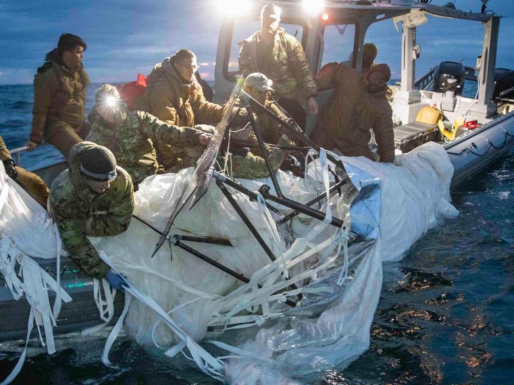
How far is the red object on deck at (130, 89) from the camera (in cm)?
502.7
